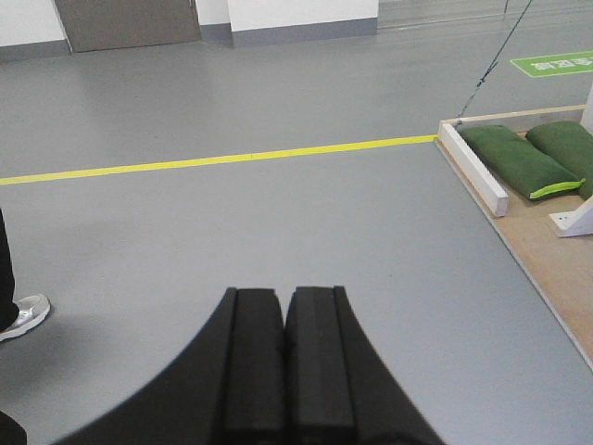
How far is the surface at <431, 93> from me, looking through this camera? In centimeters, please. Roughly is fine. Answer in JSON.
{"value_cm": 224}
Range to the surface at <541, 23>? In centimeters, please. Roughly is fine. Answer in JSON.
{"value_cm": 288}
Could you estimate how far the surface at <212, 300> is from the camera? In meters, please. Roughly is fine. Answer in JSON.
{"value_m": 1.28}
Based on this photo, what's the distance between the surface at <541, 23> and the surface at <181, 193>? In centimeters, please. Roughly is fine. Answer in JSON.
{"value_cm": 253}
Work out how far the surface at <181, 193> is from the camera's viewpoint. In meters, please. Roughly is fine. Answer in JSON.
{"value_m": 1.74}
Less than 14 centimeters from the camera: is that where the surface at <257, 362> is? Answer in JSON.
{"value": true}
